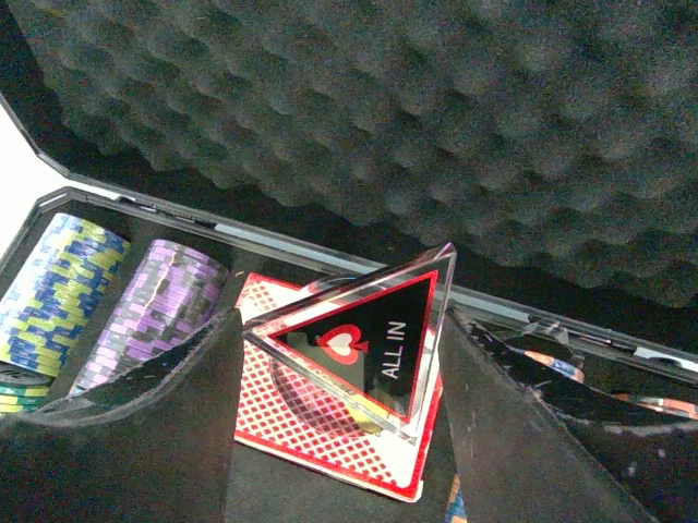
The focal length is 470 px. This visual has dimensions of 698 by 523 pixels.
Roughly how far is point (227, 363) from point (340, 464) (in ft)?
0.282

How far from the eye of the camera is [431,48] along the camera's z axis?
5.65 inches

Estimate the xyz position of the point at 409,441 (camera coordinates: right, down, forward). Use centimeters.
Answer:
(2.2, 6.6, 17.1)

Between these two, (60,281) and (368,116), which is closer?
(368,116)

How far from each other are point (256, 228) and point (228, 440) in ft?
0.390

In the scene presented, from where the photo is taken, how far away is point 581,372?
0.180 meters

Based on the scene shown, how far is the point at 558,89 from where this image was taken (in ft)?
0.461

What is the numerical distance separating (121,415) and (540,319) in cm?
16.9

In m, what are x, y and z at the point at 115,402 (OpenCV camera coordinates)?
(-0.037, 0.022, 0.073)

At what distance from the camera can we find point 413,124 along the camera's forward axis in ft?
0.549

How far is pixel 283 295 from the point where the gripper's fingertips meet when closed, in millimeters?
53

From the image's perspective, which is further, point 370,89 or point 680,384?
point 680,384

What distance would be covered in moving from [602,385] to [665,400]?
21mm

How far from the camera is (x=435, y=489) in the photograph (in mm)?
171

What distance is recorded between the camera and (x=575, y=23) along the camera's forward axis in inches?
4.92

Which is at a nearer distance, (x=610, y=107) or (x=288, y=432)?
(x=610, y=107)

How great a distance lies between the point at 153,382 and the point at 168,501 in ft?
0.070

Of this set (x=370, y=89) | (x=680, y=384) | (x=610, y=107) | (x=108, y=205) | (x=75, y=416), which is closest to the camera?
(x=75, y=416)

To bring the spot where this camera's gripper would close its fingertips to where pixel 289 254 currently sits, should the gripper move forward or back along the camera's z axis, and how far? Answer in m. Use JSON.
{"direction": "forward", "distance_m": 0.062}

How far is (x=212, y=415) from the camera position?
94 mm

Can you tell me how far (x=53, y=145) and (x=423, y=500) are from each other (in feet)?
0.735

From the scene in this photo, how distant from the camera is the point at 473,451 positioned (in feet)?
0.321

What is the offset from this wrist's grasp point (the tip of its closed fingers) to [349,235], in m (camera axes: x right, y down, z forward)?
(0.002, -0.029, 0.059)

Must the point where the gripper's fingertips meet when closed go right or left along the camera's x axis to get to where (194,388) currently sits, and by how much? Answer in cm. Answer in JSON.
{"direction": "left", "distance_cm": 2.6}

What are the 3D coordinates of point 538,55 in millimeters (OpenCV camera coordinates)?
(54, -59, 134)

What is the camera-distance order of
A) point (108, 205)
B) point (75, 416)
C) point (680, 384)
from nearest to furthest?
point (75, 416) → point (680, 384) → point (108, 205)

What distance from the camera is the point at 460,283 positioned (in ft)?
0.646
